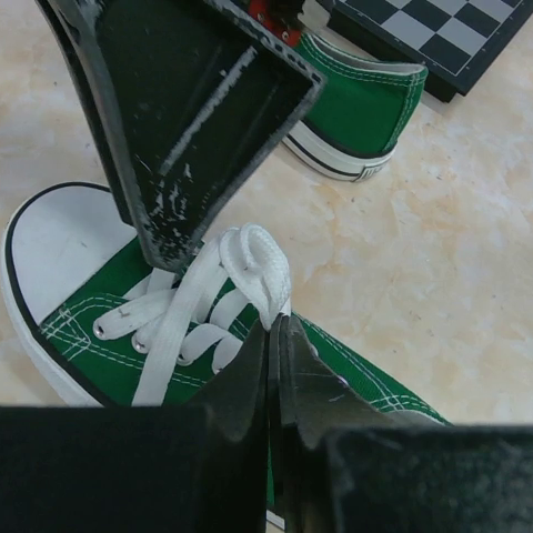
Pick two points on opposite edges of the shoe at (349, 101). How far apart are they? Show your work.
Actual size ~ 7.2 cm
Edges: (328, 177), (362, 59)
Size in pixels = sqrt((362 - 328)**2 + (177 - 59)**2) = 123 px
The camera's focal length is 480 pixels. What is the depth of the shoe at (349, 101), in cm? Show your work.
Depth = focal length * actual size / size in pixels = 480 * 7.2 / 123 = 28.1 cm
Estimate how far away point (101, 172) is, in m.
0.276
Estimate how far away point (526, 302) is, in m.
0.300
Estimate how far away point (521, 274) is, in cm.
31.0
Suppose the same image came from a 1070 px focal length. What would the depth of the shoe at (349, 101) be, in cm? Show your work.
Depth = focal length * actual size / size in pixels = 1070 * 7.2 / 123 = 62.6 cm
